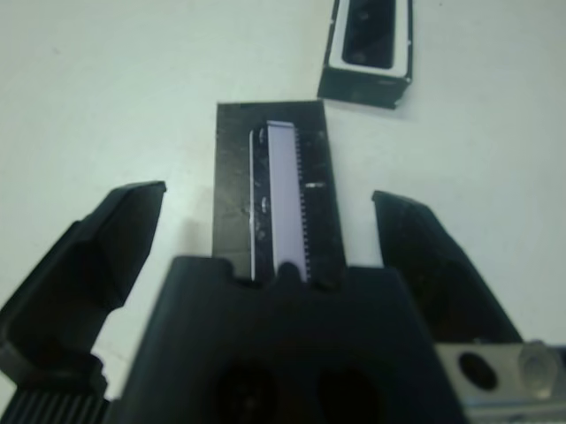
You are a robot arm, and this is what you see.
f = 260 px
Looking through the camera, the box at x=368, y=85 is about 15.1 centimetres away.
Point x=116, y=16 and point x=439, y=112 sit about 24.6 centimetres from each other.
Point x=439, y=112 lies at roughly 16.2 centimetres from the camera.
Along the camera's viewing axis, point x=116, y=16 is 19.9 centimetres out.
